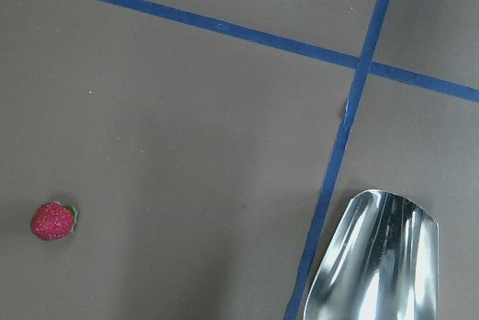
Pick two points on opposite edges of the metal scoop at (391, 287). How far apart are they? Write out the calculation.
Physical size ≈ 9.8 cm
Opposite edges: (310, 287), (437, 287)
Apparent size = 437 − 310 = 127 px
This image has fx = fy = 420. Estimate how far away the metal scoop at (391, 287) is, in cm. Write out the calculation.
Depth = focal length × physical size / apparent size = 420 × 9.8 / 127 = 32.4 cm
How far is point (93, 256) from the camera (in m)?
0.362
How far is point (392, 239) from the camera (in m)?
0.333
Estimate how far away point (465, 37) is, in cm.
33.9
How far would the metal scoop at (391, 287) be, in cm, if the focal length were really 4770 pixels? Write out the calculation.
Depth = focal length × physical size / apparent size = 4770 × 9.8 / 127 = 368.1 cm
